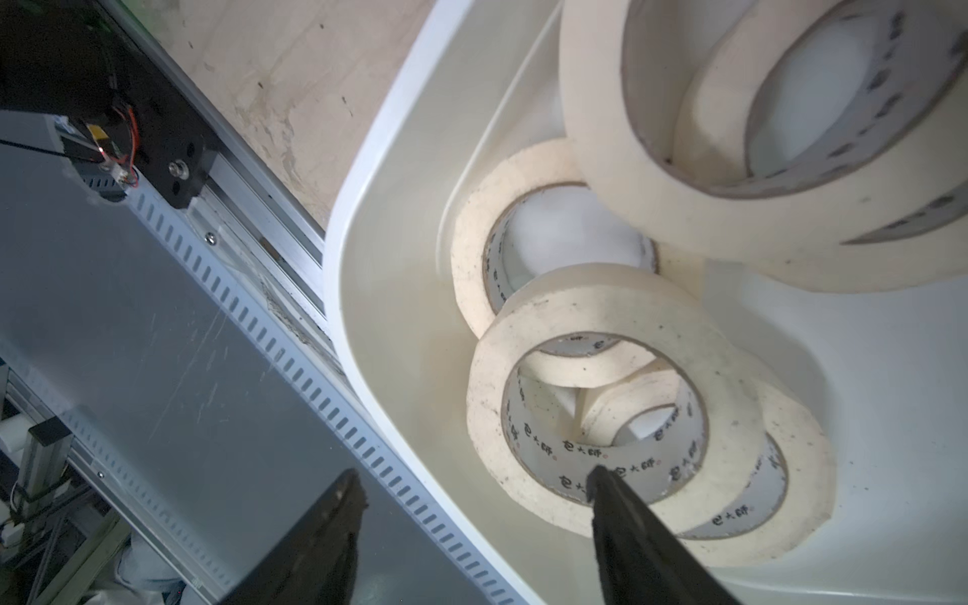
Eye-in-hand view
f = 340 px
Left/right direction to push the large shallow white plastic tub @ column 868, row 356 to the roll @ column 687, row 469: left.
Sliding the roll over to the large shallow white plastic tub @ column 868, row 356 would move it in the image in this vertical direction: up.
